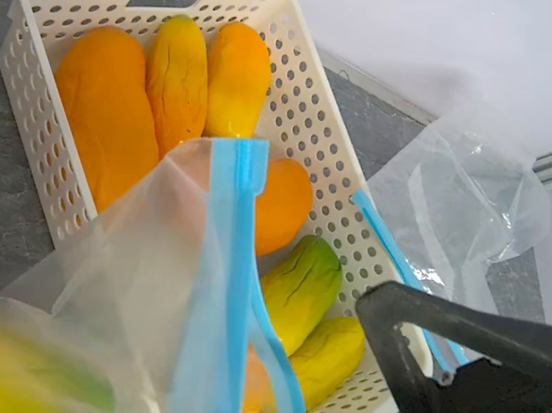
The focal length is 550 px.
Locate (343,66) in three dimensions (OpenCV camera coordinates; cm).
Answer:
(7.6, -16.0, 68.2)

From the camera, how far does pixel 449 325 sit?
0.177 meters

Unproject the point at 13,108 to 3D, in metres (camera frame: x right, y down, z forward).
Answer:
(-0.185, -0.065, 0.363)

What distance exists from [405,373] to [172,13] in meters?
0.336

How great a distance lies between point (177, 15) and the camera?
0.434 meters

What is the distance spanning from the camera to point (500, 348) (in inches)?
6.98

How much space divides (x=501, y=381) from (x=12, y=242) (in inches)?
11.62

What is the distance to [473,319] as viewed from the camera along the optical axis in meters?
0.178

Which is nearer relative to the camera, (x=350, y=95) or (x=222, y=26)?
(x=222, y=26)

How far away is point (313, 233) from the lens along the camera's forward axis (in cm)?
51.9

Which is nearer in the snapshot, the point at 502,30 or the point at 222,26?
the point at 222,26

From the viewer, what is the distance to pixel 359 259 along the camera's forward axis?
1.639ft

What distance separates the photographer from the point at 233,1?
0.458 meters

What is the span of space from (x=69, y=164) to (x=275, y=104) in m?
0.251

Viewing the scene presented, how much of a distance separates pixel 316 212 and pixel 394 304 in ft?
1.116

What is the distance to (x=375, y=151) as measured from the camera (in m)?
0.661

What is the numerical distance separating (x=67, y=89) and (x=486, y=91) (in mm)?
579

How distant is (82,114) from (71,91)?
0.018m

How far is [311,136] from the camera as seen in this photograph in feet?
1.656

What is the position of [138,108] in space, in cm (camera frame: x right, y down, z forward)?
(-9.9, -6.6, 37.9)
